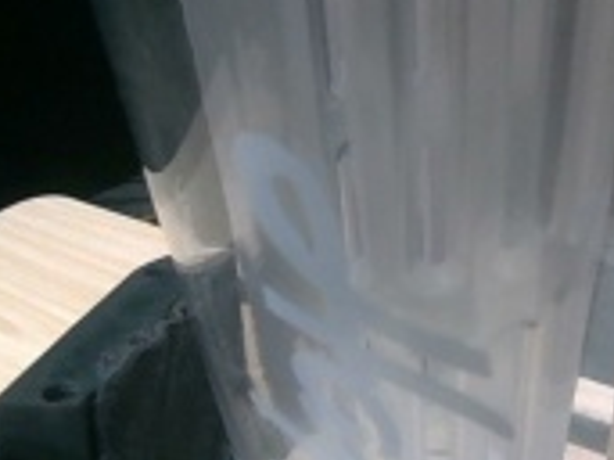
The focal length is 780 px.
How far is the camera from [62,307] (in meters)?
0.46

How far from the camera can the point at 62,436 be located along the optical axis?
0.229 ft

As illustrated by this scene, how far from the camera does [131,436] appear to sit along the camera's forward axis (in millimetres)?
75

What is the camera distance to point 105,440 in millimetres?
71
